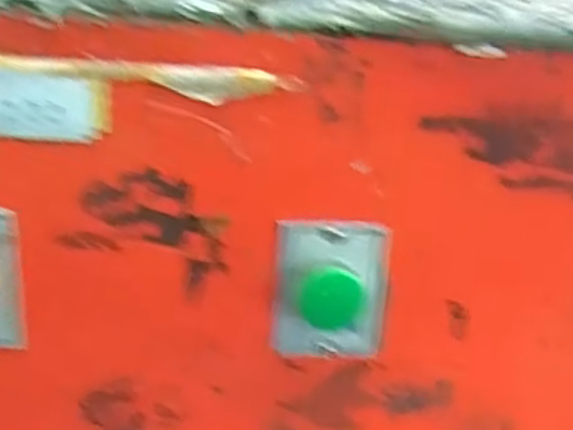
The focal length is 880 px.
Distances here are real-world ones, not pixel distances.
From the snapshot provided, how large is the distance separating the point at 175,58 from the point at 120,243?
0.12 metres

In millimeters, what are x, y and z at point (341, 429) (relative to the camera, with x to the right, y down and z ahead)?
(36, 140, 573)

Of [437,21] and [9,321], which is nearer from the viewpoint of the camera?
[437,21]

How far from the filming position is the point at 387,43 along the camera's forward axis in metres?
0.46

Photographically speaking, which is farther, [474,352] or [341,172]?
[474,352]

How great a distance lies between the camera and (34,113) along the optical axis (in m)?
0.48

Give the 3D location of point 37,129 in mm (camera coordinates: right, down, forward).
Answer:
(-134, -46, 484)

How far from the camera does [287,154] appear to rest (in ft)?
1.60

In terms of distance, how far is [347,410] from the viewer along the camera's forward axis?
0.56 m

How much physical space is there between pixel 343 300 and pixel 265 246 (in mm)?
56

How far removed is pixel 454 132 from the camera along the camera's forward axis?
0.49 m

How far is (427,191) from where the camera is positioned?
0.50m

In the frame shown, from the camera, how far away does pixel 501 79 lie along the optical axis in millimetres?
473

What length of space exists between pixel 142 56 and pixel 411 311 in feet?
0.72

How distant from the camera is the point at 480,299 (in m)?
0.54

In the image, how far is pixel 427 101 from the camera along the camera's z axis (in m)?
0.47

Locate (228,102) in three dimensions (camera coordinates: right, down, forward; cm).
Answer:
(-3.1, -6.0, 47.5)

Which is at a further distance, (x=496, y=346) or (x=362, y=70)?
(x=496, y=346)

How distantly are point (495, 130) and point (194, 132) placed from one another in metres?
0.17

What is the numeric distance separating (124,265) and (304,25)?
17.6 centimetres

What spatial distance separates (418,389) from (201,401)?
0.14 meters
